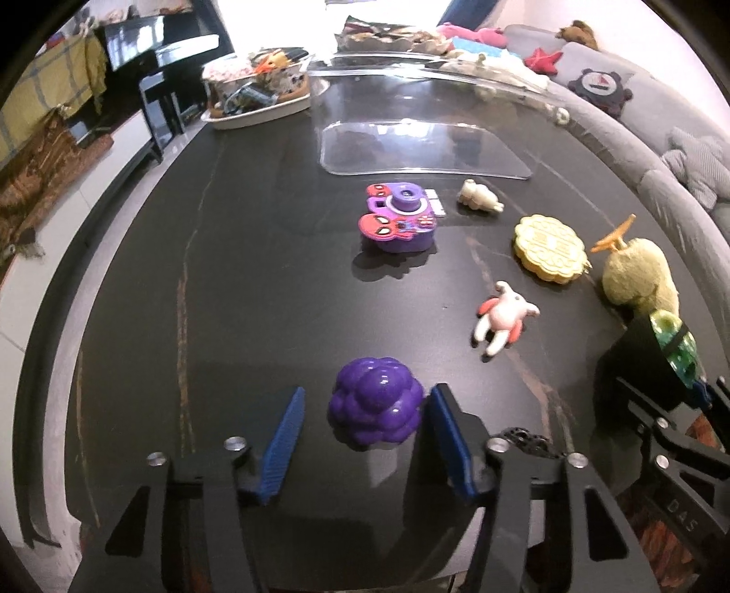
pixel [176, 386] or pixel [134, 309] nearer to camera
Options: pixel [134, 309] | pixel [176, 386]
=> pixel [176, 386]
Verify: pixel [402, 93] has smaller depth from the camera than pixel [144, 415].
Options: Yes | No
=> No
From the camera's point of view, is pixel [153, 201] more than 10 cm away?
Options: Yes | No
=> Yes
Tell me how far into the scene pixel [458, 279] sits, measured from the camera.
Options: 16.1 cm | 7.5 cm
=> 16.1 cm
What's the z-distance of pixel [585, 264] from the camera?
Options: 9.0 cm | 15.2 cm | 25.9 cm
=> 15.2 cm
